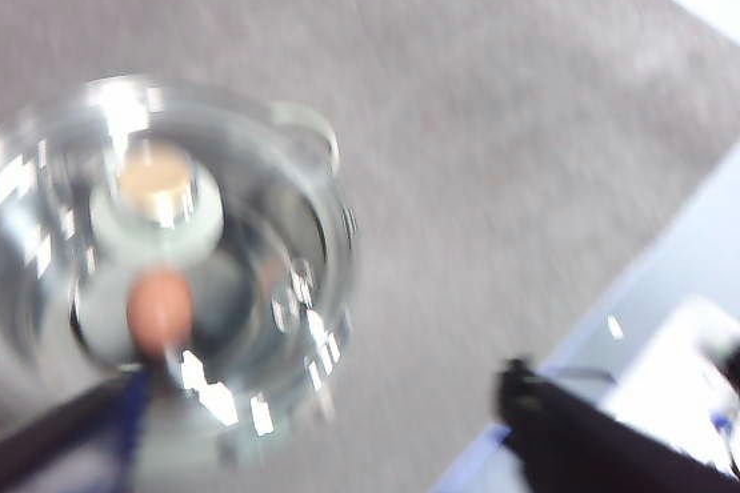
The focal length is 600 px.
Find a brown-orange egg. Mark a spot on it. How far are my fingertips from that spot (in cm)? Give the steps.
Where the fingertips would meet: pixel (322, 382), depth ≈ 13.3 cm
Brown-orange egg: pixel (160, 296), depth ≈ 41.6 cm
Ahead = object depth − fingertip depth = 41.6 − 13.3 = 28.3 cm
Right of the fingertips ≈ -11.2 cm
Down from the fingertips ≈ -0.2 cm
Total distance = √(ahead² + right² + down²) = √(28.3² + (-11.2)² + (-0.2)²) = 30.4 cm
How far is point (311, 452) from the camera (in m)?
0.457
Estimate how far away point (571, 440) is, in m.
0.100
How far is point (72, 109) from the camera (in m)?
0.383
